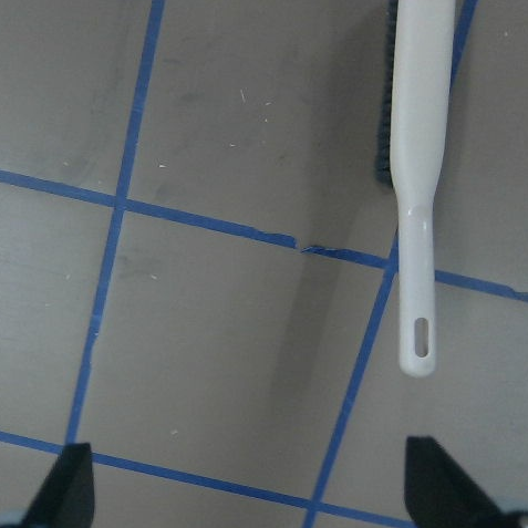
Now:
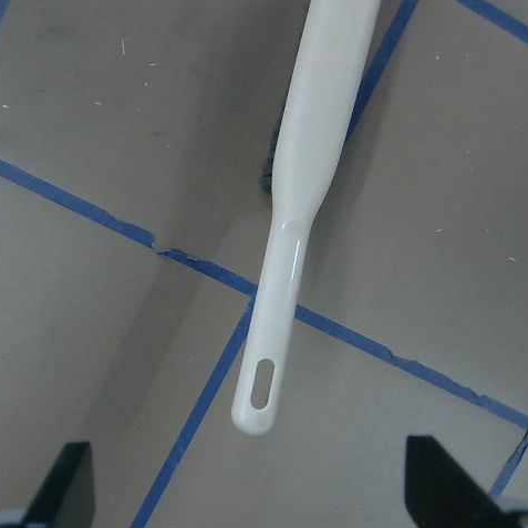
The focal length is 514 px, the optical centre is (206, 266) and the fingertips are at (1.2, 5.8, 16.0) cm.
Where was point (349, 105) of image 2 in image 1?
[446, 94]
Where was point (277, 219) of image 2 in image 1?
[403, 207]
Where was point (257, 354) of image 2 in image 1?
[411, 315]
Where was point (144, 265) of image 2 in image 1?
[292, 263]
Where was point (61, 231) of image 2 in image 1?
[223, 252]
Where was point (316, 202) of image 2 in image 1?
[432, 186]
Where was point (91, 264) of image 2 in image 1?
[250, 272]
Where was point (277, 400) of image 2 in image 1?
[435, 347]
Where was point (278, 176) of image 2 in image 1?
[397, 172]
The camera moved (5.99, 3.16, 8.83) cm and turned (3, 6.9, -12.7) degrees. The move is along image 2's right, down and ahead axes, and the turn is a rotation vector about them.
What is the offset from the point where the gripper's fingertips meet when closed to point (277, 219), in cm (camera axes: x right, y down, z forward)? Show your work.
In image 1: (403, 207)
Lens distortion: small
Without the rotation = (403, 207) rotated by (-3, -6.9, 12.7) degrees = (340, 272)
Parallax in x = 340 - 277 = 63 px
Pixels from centre = 340 - 206 = 134 px
Depth = (focal length * move right - pixels from centre * move ahead) / parallax = (514 * 5.99 - 134 * 8.83) / 63 = (3078.86 - 1183.22) / 63 = 1895.64 / 63 = 30.1 cm
Right of the camera = (x - centre x) * depth / focal length = (277 - 206) * 30.1 / 514 = 4.2 cm
Down from the camera = (y - centre y) * depth / focal length = (219 - 266) * 30.1 / 514 = -2.8 cm
Offset = (right, down, depth) - fingertips = (4.2, -2.8, 30.1) - (1.2, 5.8, 16.0) = (3.0, -8.6, 14.1) cm
Is that point where the fingertips would close? no
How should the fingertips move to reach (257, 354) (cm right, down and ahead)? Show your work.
In image 1: (411, 315)
Lens distortion: small
Without the rotation = (411, 315) rotated by (-3, -6.9, 12.7) degrees = (326, 376)
Parallax in x = 326 - 257 = 69 px
Pixels from centre = 326 - 206 = 120 px
Depth = (focal length * move right - pixels from centre * move ahead) / parallax = (514 * 5.99 - 120 * 8.83) / 69 = (3078.86 - 1059.6) / 69 = 2019.26 / 69 = 29.3 cm
Right of the camera = (x - centre x) * depth / focal length = (257 - 206) * 29.3 / 514 = 2.9 cm
Down from the camera = (y - centre y) * depth / focal length = (354 - 266) * 29.3 / 514 = 5.0 cm
Offset = (right, down, depth) - fingertips = (2.9, 5.0, 29.3) - (1.2, 5.8, 16.0) = (1.7, -0.8, 13.3) cm
Is that point where the fingertips would close? no
